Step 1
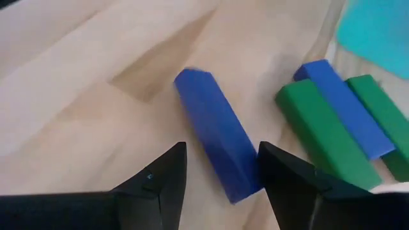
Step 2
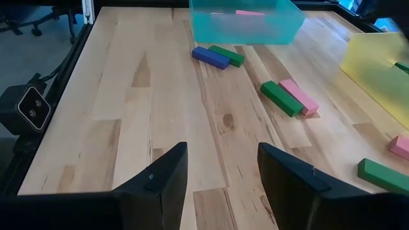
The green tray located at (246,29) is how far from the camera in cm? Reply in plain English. Close to 45.4cm.
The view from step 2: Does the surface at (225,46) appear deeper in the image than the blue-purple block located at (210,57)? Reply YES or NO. YES
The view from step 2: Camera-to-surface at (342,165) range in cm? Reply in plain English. About 27.4cm.
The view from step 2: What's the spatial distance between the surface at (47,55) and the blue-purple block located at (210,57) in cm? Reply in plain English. They're about 200.1cm apart.
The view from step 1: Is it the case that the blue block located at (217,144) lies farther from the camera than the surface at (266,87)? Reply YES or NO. NO
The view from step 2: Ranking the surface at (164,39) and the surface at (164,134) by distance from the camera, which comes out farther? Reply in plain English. The surface at (164,39), it's more distant.
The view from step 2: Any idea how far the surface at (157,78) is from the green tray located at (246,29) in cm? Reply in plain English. My estimate is 23.0cm.
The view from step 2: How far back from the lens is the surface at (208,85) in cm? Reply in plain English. Around 36.6cm.
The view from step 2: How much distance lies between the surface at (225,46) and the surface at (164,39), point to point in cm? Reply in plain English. roughly 13.9cm
